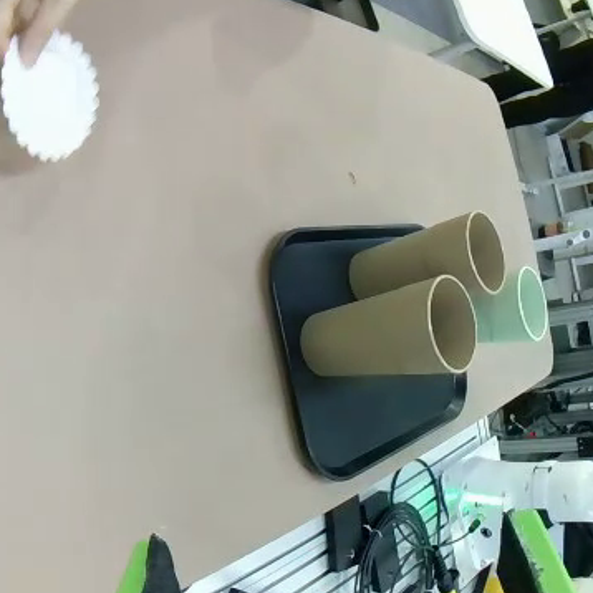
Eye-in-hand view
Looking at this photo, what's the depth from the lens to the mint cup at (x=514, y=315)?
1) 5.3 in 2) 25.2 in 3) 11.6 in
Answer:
2)
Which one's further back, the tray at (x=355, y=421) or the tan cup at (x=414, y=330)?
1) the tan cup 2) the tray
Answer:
2)
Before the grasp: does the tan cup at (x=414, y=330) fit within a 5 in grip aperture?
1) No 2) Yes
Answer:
2)
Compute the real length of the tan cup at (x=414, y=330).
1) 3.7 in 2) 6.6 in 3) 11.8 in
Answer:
2)
